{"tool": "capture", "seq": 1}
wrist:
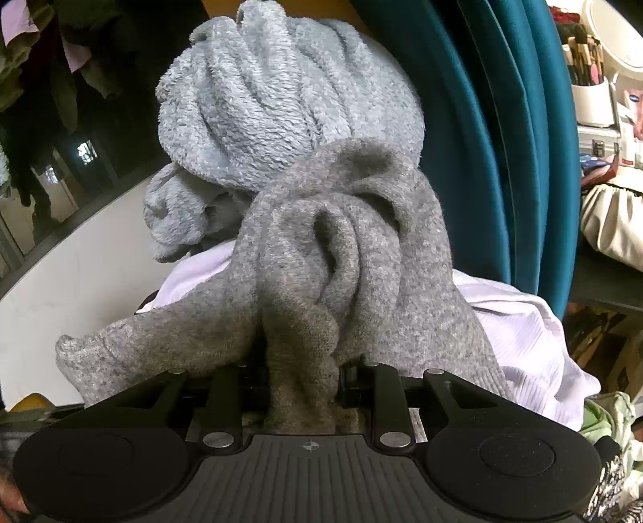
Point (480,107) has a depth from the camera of 171 millimetres.
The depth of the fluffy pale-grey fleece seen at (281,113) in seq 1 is 144 millimetres.
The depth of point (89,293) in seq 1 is 1162 millimetres.
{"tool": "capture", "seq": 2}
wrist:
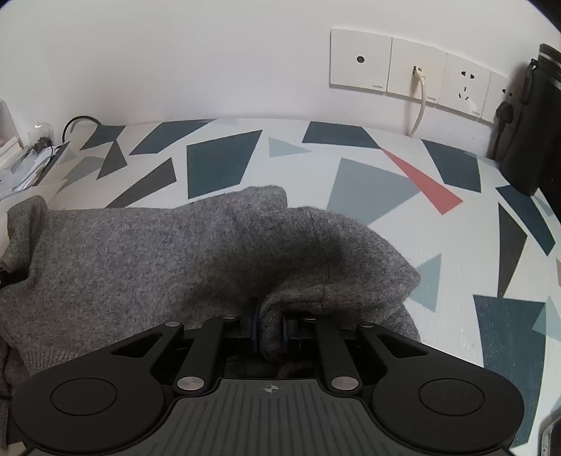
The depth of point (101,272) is 168 millimetres.
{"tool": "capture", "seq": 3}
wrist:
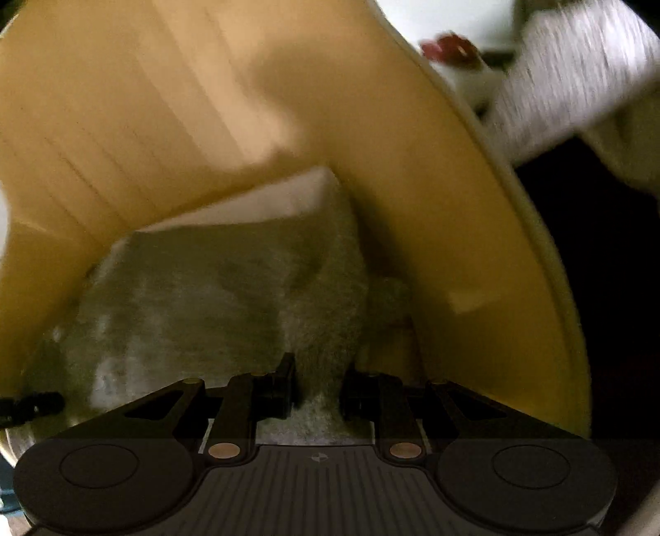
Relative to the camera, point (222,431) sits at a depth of 61 millimetres.
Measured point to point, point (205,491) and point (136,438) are 23 millimetres apart.
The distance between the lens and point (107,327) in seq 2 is 143 millimetres.
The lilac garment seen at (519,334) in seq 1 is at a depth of 205 millimetres.
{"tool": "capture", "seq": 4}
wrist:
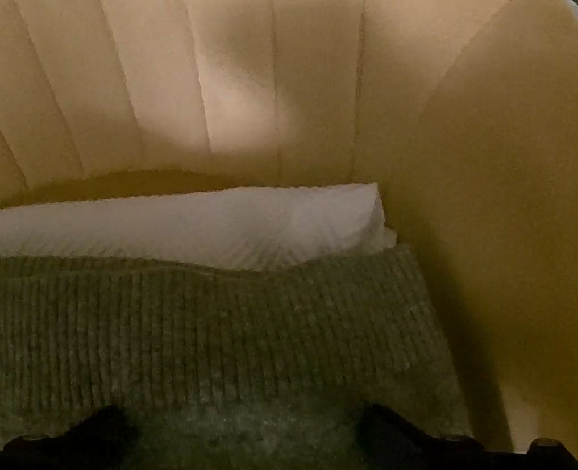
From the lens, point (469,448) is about 79 millimetres away.
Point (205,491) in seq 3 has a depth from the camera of 44 millimetres.
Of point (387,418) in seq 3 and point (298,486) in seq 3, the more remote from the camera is point (387,418) in seq 3.
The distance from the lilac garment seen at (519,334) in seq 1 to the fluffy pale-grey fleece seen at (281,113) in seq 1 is 243 millimetres.
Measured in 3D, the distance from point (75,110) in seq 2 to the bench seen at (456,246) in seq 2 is 733 millimetres.
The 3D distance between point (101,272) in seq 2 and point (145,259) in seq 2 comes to 40 millimetres.
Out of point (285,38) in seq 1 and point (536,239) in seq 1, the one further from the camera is point (536,239) in seq 1.
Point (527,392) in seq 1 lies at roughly 160 millimetres from the camera.
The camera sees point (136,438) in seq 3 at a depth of 54 millimetres.
